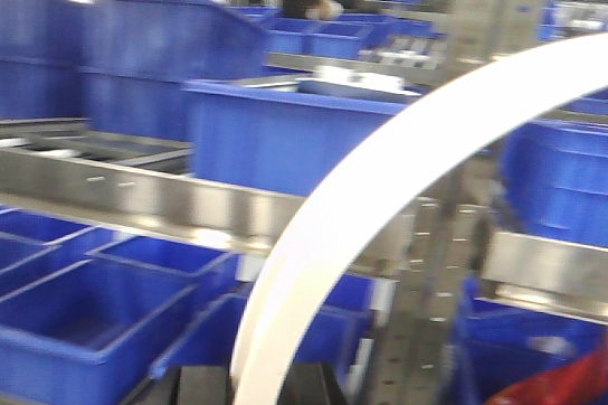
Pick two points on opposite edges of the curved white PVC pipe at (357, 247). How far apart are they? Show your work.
Real size ≈ 7.7 cm
Endpoints: (232, 380), (550, 43)
Apparent size = √((550 - 232)² + (380 - 43)²) = 463 px
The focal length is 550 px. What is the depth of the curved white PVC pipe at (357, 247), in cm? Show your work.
Depth = focal length × real size / apparent size = 550 × 7.7 / 463 = 9.1 cm
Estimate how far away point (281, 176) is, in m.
0.925
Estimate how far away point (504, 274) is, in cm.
83.7
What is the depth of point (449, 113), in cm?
8.6
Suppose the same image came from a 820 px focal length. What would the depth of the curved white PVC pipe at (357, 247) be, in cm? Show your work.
Depth = focal length × real size / apparent size = 820 × 7.7 / 463 = 13.6 cm
